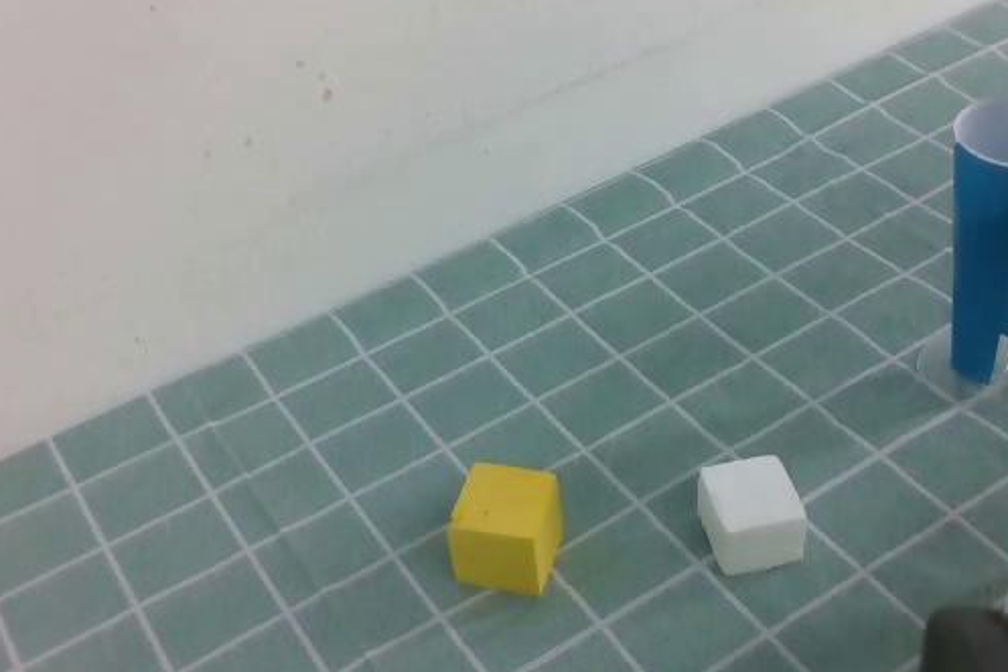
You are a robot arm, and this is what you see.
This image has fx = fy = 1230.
> The white cube @ column 749, row 502 would linger in the frame longest under a pan in which direction, left or right?
right
> Listing them right to left as the camera sees them, which should I name first, the yellow cube @ column 506, row 522 or the white cube @ column 749, row 502?
the white cube
